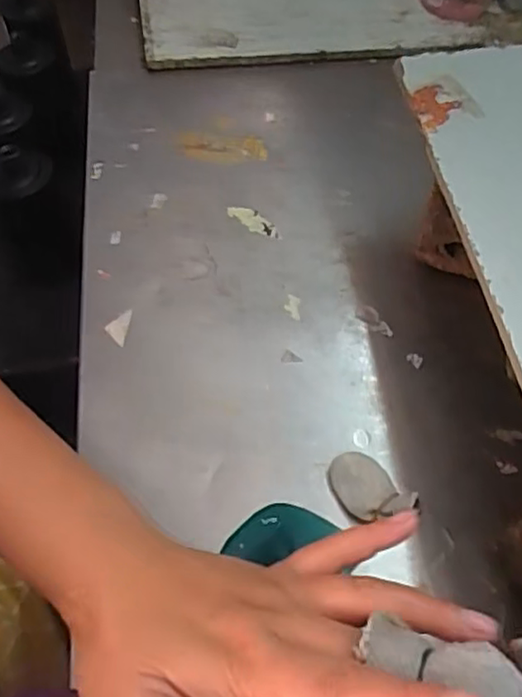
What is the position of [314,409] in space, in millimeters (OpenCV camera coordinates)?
(35, 38, 428)

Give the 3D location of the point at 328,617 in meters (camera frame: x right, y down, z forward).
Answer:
(0.028, 0.107, 0.279)

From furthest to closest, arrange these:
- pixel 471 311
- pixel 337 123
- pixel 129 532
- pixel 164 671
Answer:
pixel 337 123 > pixel 471 311 > pixel 129 532 > pixel 164 671

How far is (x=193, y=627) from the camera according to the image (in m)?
0.28

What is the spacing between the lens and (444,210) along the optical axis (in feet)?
1.39

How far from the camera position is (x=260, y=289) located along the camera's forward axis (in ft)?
1.56

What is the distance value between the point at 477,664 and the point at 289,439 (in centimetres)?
19.6

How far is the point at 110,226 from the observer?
502mm

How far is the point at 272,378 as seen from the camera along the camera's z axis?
0.44 meters

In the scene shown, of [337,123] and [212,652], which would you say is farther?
[337,123]

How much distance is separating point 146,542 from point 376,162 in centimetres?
36.3

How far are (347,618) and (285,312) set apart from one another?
233 millimetres

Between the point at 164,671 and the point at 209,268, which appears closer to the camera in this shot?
the point at 164,671

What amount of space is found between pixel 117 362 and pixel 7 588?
0.15 metres

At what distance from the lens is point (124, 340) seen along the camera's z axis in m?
0.45

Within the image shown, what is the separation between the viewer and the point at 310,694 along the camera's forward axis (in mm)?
245

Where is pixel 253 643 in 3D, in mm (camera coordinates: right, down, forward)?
(-2, 112, 268)

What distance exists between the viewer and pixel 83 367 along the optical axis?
1.450ft

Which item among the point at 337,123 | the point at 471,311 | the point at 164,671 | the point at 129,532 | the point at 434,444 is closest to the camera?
the point at 164,671

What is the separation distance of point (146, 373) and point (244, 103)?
0.28 meters

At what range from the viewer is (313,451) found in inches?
16.28

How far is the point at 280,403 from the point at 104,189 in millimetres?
234

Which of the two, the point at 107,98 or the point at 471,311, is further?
the point at 107,98
